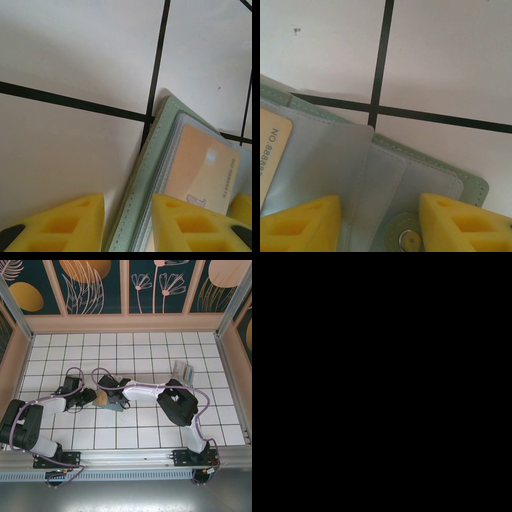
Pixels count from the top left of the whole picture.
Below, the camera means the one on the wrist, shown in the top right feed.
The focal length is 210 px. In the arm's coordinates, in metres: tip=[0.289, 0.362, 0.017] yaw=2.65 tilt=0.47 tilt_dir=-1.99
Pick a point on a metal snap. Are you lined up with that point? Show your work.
Metal snap: at (408, 240)
Spot straight below the gripper: (379, 203)
Offset right in the image: about 0.013 m
Offset up in the image: about -0.016 m
Image right, in the arm's axes = (cos(yaw), sin(yaw)) = (cos(2.65), sin(2.65)) = (-0.882, 0.472)
Image up, in the arm's axes = (-sin(yaw), cos(yaw)) = (-0.472, -0.882)
Move = offset right * image right + offset up * image up = 0.013 * (-0.882, 0.472) + (-0.016) * (-0.472, -0.882) = (-0.004, 0.020) m
Goal = tip + move = (0.289, 0.362) + (-0.004, 0.020) = (0.285, 0.382) m
Length of the move = sqrt((-0.004)^2 + 0.020^2) = 0.02040 m
Lined up (within 0.02 m)? 0.02040 >= 0.02, so no
